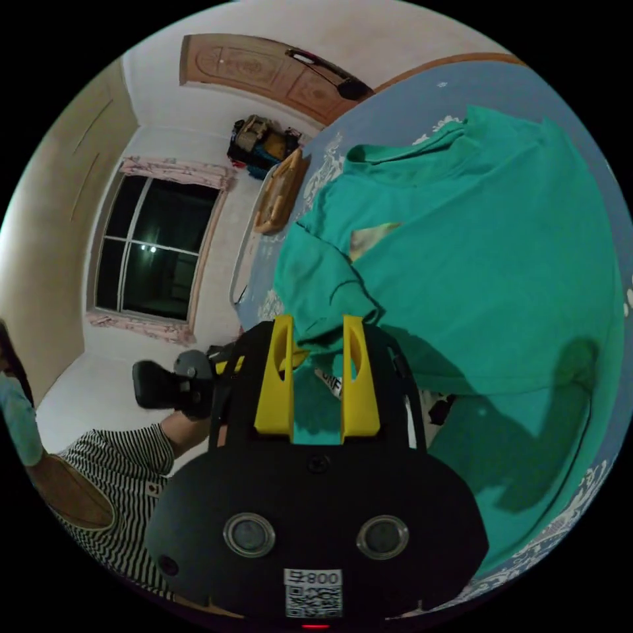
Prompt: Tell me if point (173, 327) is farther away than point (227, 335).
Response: no

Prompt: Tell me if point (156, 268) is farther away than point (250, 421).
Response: yes

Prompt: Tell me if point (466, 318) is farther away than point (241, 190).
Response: no

